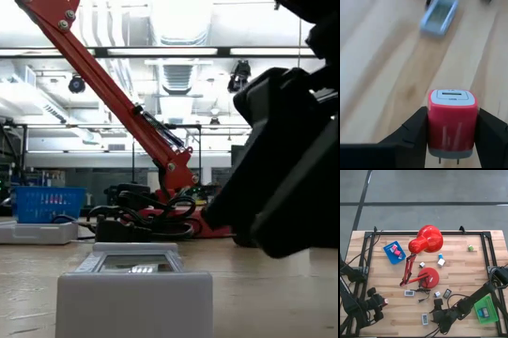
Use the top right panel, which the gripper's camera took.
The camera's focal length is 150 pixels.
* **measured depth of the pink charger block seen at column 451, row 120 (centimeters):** 8
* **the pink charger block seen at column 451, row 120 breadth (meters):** 0.03
